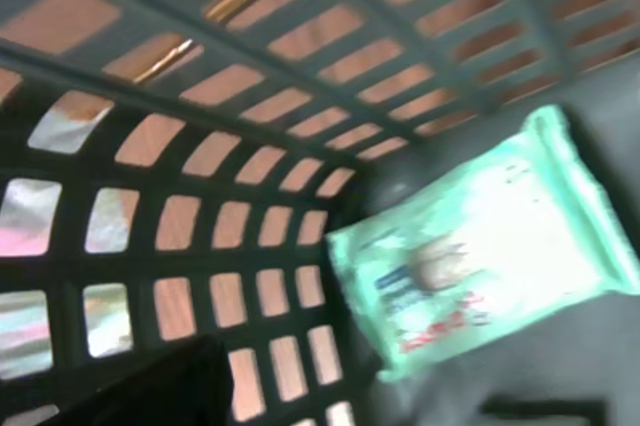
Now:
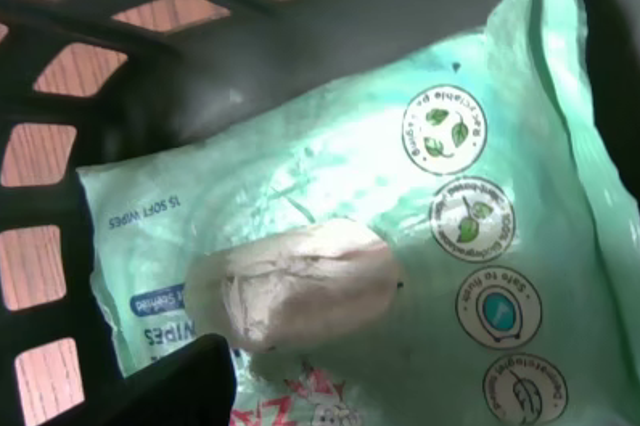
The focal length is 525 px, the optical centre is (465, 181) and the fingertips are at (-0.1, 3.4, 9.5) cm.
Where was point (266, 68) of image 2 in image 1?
[417, 169]
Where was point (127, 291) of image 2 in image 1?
[373, 278]
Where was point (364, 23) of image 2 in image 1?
[464, 140]
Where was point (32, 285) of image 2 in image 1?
[312, 295]
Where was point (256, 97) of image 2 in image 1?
[413, 183]
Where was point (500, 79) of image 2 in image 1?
[532, 150]
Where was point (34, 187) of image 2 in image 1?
[309, 244]
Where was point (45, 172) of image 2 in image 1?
[314, 236]
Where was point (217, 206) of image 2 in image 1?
[417, 226]
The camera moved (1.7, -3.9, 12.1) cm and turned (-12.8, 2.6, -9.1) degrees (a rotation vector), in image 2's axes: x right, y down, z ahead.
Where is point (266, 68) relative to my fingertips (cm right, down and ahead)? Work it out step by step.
In image 1: (417, 169)
Lens distortion: small
With the camera's turn undone = (417, 169) rotated by (12.8, -2.6, 9.1) degrees = (403, 39)
Shift in x = 403 - 266 = 137 px
Pixels from centre = 403 - 465 = -62 px
Depth = (focal length * move right - pixels from centre * move ahead) / shift = (525 * 1.7 - (-62) * 12.1) / 137 = (892.5 - (-750.2)) / 137 = 1642.7 / 137 = 12.0 cm
Right of the camera = (x - centre x) * depth / focal length = (266 - 465) * 12.0 / 525 = -4.5 cm
Down from the camera = (y - centre y) * depth / focal length = (68 - 181) * 12.0 / 525 = -2.6 cm
From the fingertips = (right, down, depth) - fingertips = (-4.5, -2.6, 12.0) - (-0.1, 3.4, 9.5) = (-4.4, -6.0, 2.5) cm
Is that point where the fingertips would close? no
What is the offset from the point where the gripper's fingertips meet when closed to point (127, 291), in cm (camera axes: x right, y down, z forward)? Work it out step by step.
In image 1: (373, 278)
Lens distortion: small
With the camera's turn undone = (373, 278) rotated by (12.8, -2.6, 9.1) degrees = (345, 143)
Shift in x = 345 - 127 = 218 px
Pixels from centre = 345 - 465 = -120 px
Depth = (focal length * move right - pixels from centre * move ahead) / shift = (525 * 1.7 - (-120) * 12.1) / 218 = (892.5 - (-1452)) / 218 = 2344.5 / 218 = 10.8 cm
Right of the camera = (x - centre x) * depth / focal length = (127 - 465) * 10.8 / 525 = -7.0 cm
Down from the camera = (y - centre y) * depth / focal length = (291 - 181) * 10.8 / 525 = 2.3 cm
From the fingertips = (right, down, depth) - fingertips = (-7.0, 2.3, 10.8) - (-0.1, 3.4, 9.5) = (-6.9, -1.1, 1.3) cm
Is that point where the fingertips would close? no
